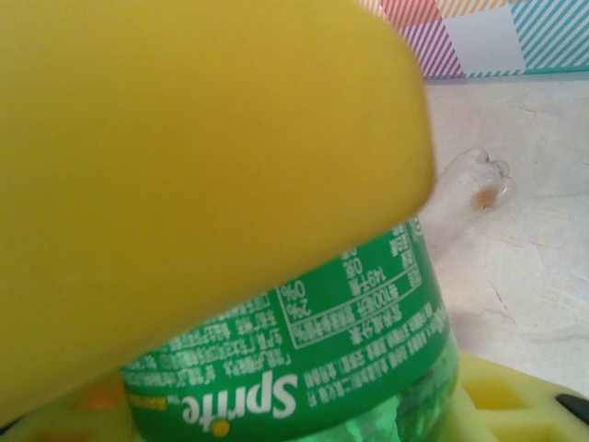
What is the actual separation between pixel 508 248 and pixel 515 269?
2.3 centimetres

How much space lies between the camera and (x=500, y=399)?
6.9cm

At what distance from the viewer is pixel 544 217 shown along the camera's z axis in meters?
0.323

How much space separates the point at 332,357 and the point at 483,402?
0.040 metres

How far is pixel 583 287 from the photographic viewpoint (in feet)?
0.901

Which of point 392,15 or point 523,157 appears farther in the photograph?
point 392,15

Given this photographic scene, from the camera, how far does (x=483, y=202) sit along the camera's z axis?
370 mm

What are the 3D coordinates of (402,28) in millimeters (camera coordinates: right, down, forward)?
(166, -286, 529)

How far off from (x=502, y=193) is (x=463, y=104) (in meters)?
0.168

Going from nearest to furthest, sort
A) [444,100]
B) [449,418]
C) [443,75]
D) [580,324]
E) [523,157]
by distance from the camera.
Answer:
[449,418]
[580,324]
[523,157]
[444,100]
[443,75]

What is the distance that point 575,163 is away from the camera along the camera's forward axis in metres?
0.334

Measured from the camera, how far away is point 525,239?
0.322 meters

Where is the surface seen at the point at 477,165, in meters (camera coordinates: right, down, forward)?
(0.209, -0.064, 0.401)

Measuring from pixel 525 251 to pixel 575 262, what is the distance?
3.6cm

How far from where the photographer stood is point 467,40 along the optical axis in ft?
1.553

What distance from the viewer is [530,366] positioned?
10.53 inches

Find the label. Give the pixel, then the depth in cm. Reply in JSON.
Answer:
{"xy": [350, 350], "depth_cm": 5.4}

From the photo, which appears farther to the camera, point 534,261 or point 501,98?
point 501,98
